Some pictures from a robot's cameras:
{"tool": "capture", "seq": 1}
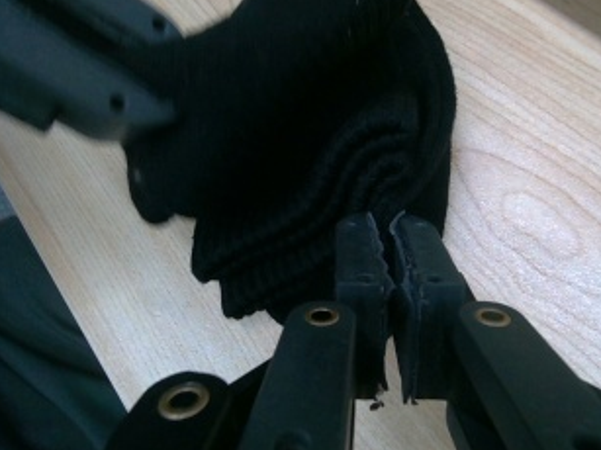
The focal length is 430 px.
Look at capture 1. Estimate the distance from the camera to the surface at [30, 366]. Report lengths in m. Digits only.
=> 0.210
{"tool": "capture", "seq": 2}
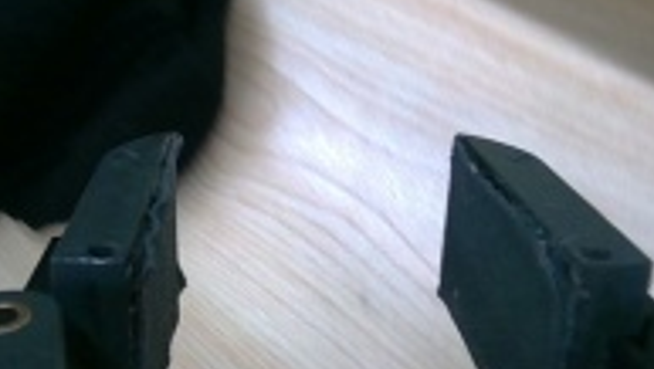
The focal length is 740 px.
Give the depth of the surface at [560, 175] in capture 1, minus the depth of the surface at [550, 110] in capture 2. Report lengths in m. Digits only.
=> -0.053
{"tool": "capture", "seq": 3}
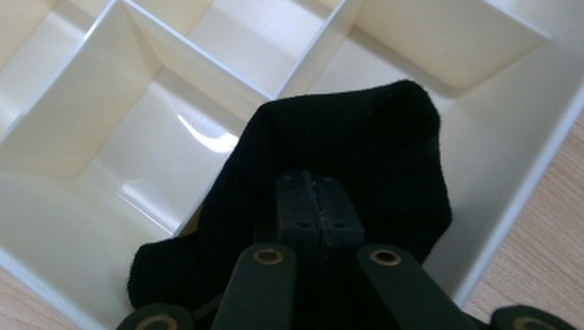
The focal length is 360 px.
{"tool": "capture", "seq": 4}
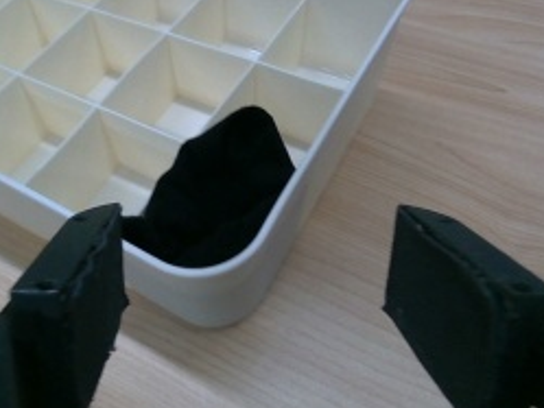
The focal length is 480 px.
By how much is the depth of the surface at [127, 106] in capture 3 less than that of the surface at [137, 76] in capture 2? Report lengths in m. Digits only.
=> 0.041
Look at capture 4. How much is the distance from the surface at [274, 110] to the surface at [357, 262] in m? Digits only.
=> 0.095
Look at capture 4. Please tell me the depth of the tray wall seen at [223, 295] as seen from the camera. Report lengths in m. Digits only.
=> 0.178
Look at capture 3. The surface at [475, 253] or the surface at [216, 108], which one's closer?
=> surface at [475, 253]
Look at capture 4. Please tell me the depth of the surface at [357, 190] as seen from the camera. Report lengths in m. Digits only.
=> 0.264
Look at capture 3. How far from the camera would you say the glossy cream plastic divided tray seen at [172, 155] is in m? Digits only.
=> 0.147
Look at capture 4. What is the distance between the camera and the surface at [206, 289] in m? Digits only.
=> 0.166
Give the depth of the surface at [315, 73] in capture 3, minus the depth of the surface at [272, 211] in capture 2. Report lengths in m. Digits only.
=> -0.023
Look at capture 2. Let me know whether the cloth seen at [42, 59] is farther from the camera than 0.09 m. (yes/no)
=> yes
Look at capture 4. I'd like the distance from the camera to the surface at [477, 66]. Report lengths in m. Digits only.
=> 0.317
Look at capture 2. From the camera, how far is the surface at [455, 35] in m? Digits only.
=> 0.176
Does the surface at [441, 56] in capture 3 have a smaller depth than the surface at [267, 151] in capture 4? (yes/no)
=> yes
